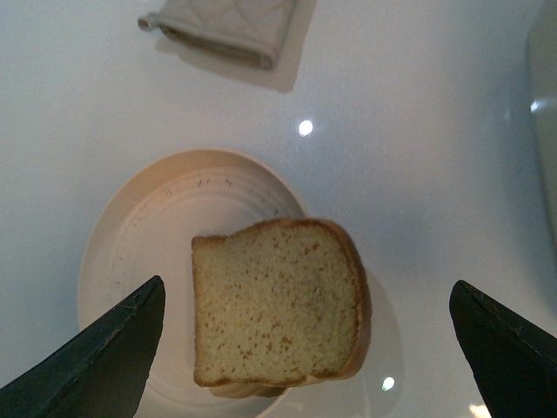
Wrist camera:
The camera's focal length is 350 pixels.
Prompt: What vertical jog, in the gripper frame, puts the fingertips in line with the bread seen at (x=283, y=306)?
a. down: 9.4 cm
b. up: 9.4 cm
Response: a.

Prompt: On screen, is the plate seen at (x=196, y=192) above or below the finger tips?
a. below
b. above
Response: b.

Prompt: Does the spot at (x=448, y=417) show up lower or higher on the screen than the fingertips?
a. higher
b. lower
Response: b.

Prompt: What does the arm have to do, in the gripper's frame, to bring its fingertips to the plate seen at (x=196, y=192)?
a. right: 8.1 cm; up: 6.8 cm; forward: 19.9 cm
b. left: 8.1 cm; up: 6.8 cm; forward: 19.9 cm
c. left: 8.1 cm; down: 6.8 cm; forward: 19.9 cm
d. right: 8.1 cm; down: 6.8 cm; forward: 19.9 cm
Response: c.

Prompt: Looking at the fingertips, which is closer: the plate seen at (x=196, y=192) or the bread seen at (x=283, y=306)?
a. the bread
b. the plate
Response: a.

